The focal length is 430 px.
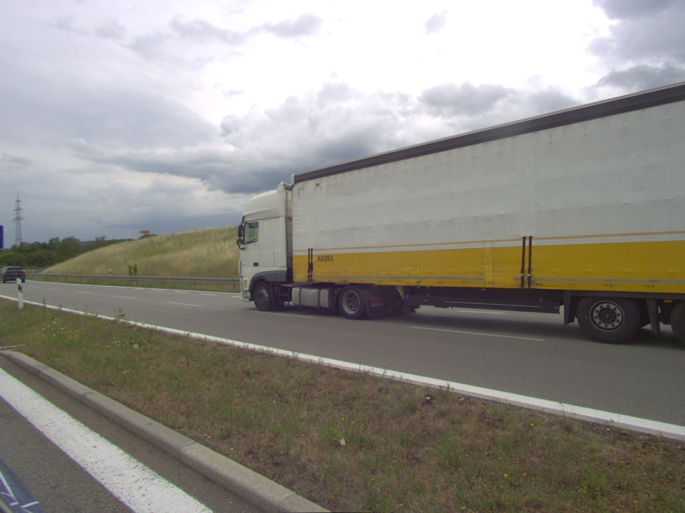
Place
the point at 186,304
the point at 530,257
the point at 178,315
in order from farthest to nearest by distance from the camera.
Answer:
the point at 186,304 > the point at 178,315 > the point at 530,257

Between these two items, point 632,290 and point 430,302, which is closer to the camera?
point 632,290

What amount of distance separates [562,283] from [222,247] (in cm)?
4043

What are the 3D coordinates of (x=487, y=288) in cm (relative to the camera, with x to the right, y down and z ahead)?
(310, 66, 918)

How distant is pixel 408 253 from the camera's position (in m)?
9.85

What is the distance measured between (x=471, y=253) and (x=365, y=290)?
2919 mm

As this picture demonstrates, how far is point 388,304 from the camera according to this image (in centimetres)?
1034

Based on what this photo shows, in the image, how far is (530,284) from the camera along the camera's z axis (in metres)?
8.09

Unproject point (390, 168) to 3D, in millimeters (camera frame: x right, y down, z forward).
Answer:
(1132, -2050, 10200)

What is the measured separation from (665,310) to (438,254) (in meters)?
4.00

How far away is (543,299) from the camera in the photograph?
27.9ft

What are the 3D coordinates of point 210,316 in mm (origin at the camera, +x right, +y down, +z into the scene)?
(-3767, 1685, 12141)

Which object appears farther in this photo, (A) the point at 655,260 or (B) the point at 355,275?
(B) the point at 355,275

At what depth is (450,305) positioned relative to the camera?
921cm

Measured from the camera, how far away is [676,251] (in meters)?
6.65

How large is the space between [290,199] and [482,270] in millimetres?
6285

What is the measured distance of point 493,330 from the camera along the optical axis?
888 cm

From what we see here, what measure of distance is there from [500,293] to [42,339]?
30.3 ft

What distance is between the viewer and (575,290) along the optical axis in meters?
8.06

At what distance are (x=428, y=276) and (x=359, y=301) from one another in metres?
2.39

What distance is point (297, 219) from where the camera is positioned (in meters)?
12.5

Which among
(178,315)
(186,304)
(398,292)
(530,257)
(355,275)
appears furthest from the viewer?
(186,304)

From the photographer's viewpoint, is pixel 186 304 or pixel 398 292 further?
pixel 186 304
